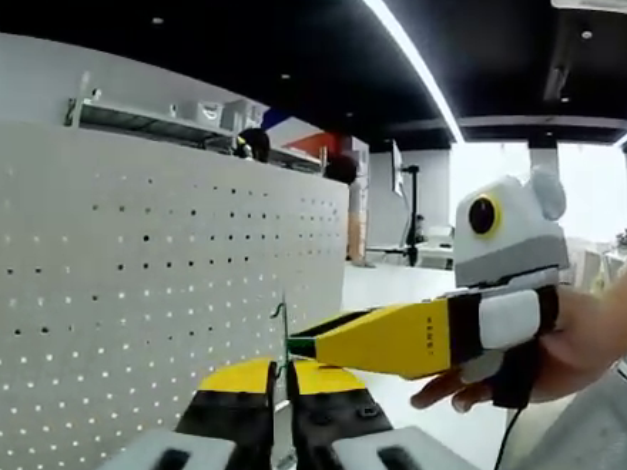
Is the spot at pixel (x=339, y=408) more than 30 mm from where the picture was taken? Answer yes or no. Yes
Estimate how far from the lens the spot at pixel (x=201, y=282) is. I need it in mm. Approx. 299 mm
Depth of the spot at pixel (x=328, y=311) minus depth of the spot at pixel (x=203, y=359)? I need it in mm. Approx. 216 mm
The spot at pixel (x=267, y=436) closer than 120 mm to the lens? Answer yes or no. Yes
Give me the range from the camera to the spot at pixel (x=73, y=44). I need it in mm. Approx. 1632 mm
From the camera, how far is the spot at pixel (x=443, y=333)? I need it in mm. Approx. 103 mm
